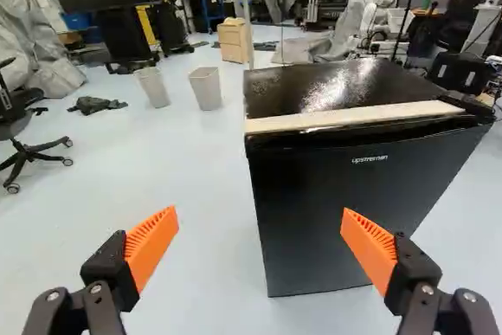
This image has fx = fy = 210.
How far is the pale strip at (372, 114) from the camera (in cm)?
42.2
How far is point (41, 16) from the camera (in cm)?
264.5
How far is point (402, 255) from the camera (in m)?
0.12
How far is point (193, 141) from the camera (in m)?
1.83
